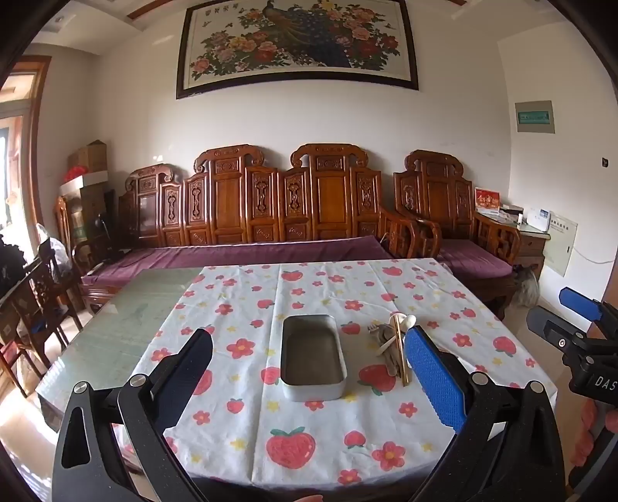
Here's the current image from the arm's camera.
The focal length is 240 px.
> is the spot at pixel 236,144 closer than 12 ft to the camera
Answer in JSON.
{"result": true}
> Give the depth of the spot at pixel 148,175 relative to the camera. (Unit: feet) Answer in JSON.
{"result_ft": 4.8}
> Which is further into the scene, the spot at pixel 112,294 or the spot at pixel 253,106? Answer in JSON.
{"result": "spot at pixel 253,106"}
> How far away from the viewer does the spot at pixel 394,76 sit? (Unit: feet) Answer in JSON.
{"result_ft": 4.1}
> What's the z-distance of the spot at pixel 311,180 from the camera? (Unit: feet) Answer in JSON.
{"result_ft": 5.0}
